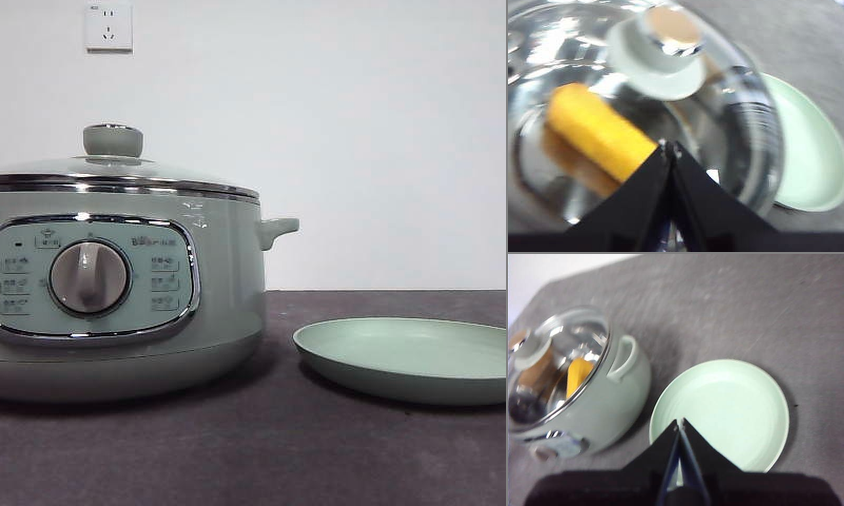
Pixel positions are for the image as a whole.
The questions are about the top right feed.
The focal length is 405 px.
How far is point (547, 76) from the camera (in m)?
0.324
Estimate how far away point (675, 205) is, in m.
0.107
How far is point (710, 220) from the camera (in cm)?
8.3
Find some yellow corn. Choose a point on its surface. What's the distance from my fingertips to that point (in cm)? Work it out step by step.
Where the fingertips would meet: pixel (673, 170), depth: about 12.3 cm
Yellow corn: pixel (599, 130), depth: about 27.9 cm
Forward = object depth - fingertip depth = 27.9 - 12.3 = 15.6 cm
Right of the fingertips: about -5.0 cm
Down from the fingertips: about 1.0 cm
Straight-line distance = sqrt(forward^2 + right^2 + down^2) = sqrt(15.6^2 + (-5.0)^2 + 1.0^2) = 16.4 cm
